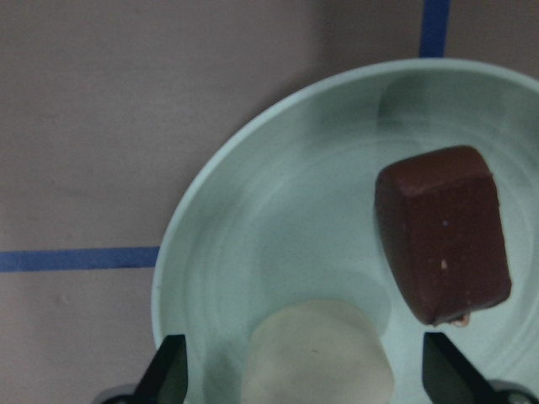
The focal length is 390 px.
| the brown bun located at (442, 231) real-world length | 6.1 centimetres |
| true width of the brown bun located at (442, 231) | 4.1 centimetres |
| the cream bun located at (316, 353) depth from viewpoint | 14.5 centimetres |
